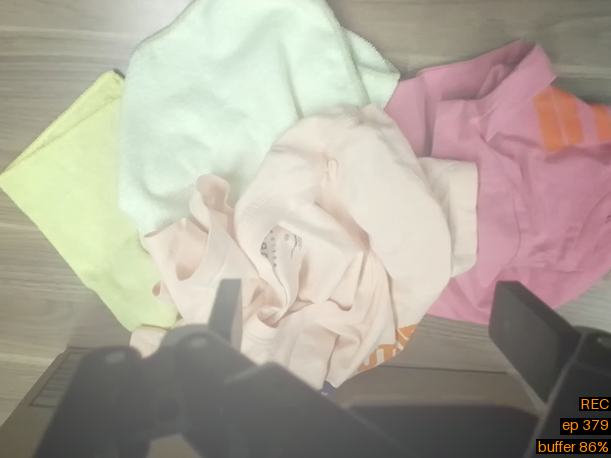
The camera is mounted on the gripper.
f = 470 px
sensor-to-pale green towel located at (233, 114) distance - 13.7 inches
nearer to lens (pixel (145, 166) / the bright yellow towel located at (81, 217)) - Pixel (145, 166)
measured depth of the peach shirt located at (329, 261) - 14.2 inches
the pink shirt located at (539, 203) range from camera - 14.8 inches
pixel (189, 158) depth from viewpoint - 13.7 inches
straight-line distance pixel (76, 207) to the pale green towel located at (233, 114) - 6.9 inches
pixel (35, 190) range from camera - 15.9 inches
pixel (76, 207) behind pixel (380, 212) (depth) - 2.6 inches
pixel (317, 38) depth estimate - 13.2 inches
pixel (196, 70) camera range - 14.0 inches
